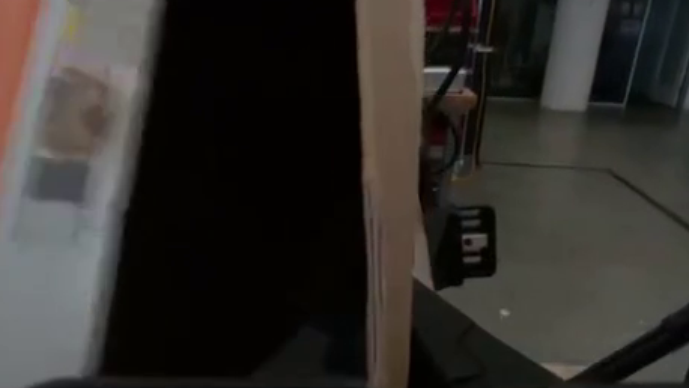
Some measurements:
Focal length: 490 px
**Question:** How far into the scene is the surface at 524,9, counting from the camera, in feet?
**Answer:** About 18.0 feet.

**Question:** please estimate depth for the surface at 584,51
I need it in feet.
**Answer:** That's 18.3 feet.

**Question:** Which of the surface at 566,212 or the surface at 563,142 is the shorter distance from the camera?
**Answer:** The surface at 566,212 is closer.

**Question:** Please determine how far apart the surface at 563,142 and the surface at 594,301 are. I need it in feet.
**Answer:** They're about 10.9 feet apart.

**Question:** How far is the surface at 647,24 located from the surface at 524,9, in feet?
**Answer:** ~4.6 feet

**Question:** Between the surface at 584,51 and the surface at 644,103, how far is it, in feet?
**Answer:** My estimate is 3.3 feet.

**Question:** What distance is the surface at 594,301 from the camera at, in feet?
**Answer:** Looks like 8.6 feet.

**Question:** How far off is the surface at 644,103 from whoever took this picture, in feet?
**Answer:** Depth: 19.0 feet.

